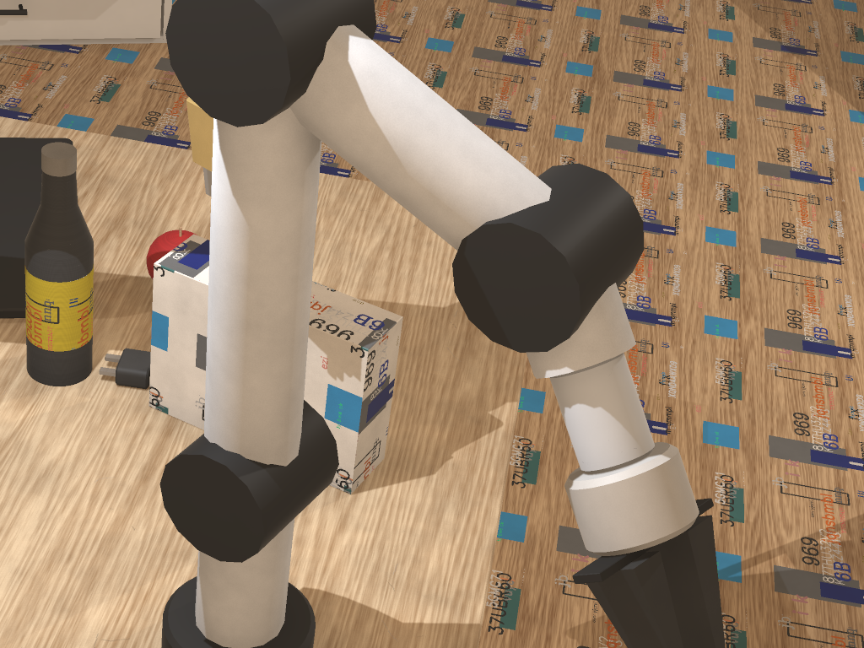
Can you estimate how far point 103,237 is from the plug at 130,368? Answer: 0.9 ft.
Not the pixel distance, the real one: how far is point 658,410 from the bottle at 59,277? Answer: 4.5 ft.
Can you tell how far the bottle at 59,277 is from the camera? Answer: 4.9 ft.
Which is the more faraway one, the plug at 130,368 or point 530,180? Answer: The plug at 130,368.
Which of point 785,546 and point 364,465 is the camera farther from? Answer: Point 785,546.
